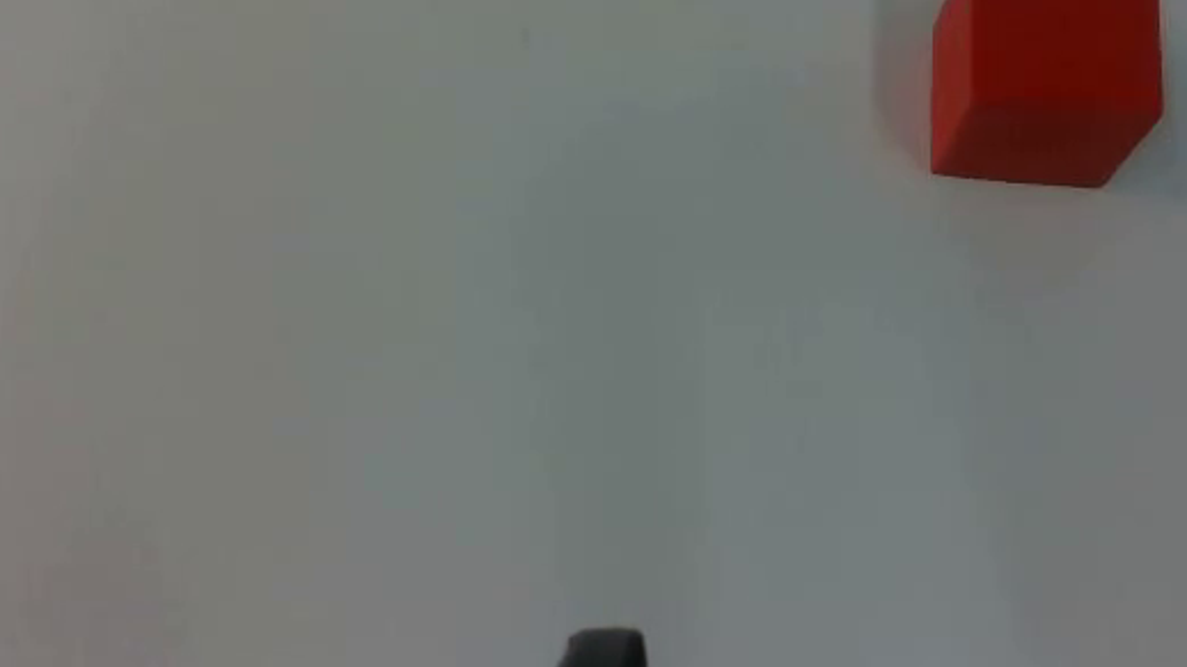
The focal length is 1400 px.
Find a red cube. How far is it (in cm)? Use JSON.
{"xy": [1046, 79], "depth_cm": 35.2}
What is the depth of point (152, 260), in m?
0.375
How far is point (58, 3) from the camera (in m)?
0.397
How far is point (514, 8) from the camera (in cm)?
40.5
